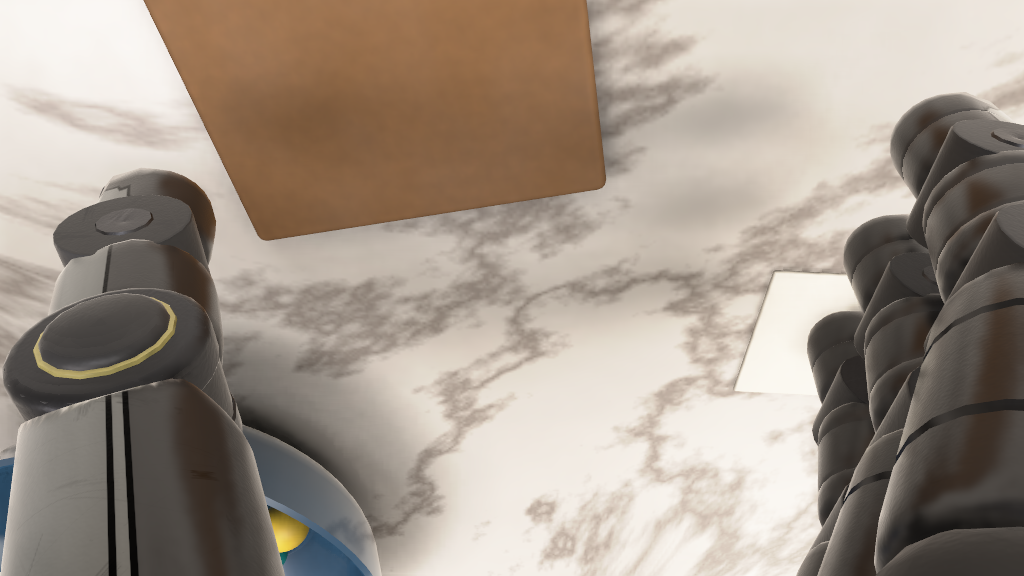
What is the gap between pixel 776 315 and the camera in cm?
23.4

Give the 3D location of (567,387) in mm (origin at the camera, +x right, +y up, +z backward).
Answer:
(23, -42, -262)

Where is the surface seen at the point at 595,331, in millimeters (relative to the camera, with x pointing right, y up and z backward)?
(33, -17, -244)

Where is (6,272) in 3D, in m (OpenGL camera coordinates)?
(-0.192, 0.006, -0.236)

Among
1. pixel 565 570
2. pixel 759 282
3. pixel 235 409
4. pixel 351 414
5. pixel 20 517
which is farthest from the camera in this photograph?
pixel 565 570

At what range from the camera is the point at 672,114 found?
7.60 inches

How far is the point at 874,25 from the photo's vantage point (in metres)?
0.176

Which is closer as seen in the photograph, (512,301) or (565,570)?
(512,301)

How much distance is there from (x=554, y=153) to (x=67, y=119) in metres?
0.157

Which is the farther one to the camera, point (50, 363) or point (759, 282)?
point (759, 282)

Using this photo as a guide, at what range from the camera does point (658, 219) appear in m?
0.214

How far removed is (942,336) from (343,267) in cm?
19.2

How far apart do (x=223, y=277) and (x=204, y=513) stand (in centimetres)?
17.7

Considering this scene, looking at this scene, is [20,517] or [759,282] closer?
[20,517]

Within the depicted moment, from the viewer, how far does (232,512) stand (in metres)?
0.078

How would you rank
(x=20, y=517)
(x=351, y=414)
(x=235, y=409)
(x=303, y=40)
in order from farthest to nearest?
(x=351, y=414), (x=303, y=40), (x=235, y=409), (x=20, y=517)

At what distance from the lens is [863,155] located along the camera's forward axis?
7.83 inches

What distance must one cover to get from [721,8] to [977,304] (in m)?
0.129

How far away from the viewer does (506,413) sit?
272mm

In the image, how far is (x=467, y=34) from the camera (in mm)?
172

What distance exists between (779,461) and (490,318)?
6.05 inches

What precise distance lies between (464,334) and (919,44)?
0.579 feet

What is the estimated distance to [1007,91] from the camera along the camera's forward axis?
18.6cm
